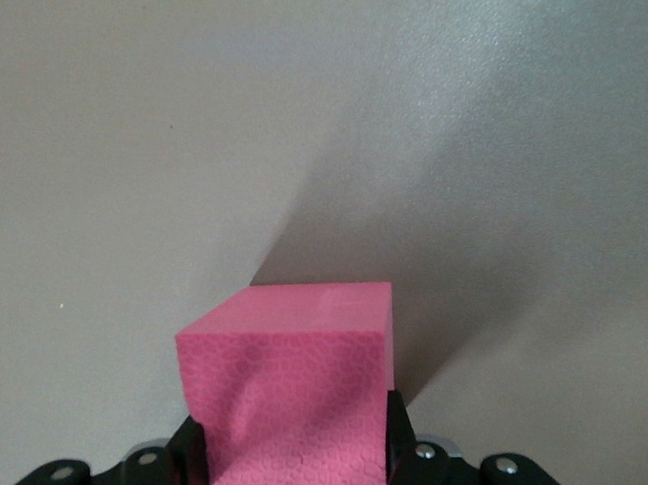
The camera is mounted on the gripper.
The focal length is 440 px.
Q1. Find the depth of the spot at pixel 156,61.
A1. Maybe 18.0 centimeters.

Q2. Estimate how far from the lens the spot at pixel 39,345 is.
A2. The spot at pixel 39,345 sits about 21.1 centimeters away.

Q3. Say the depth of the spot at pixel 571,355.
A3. It's about 16.3 centimeters away.

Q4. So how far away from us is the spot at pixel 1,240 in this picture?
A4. It's 20.7 centimeters away.

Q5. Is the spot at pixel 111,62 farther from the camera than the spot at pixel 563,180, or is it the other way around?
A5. Probably the spot at pixel 111,62.

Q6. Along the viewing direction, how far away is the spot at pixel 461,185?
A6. Looks like 16.3 centimeters.

